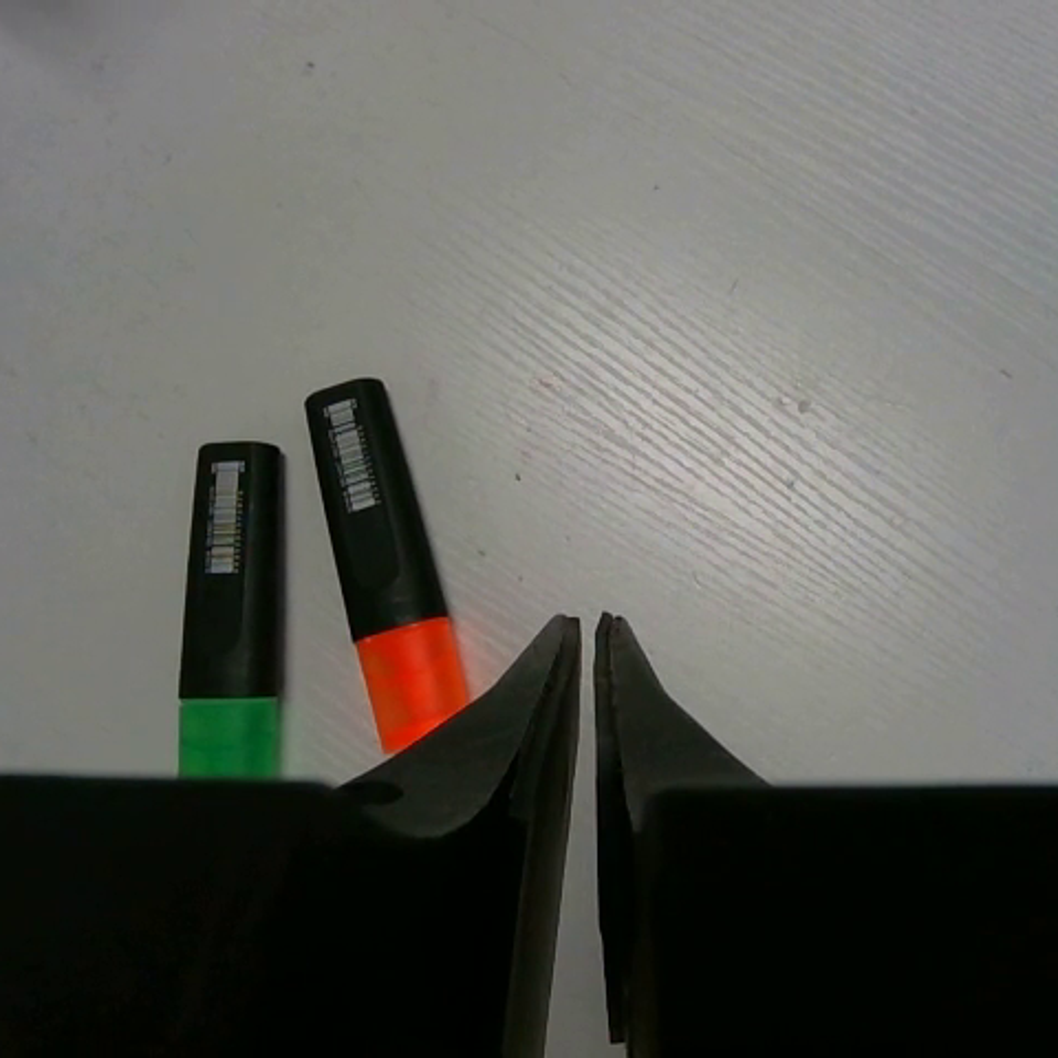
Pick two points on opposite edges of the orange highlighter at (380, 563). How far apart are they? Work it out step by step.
Physical span ≈ 2.6 cm
Opposite edges: (338, 575), (429, 551)
Apparent span = √((429 − 338)² + (575 − 551)²) = 94 px
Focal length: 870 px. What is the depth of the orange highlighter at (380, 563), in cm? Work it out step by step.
Depth = focal length × physical span ÷ apparent span = 870 × 2.6 ÷ 94 = 24.1 cm
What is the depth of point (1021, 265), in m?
0.247
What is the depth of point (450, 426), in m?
0.254
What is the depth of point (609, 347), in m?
0.253
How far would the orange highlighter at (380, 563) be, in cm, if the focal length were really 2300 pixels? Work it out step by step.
Depth = focal length × physical span ÷ apparent span = 2300 × 2.6 ÷ 94 = 63.6 cm
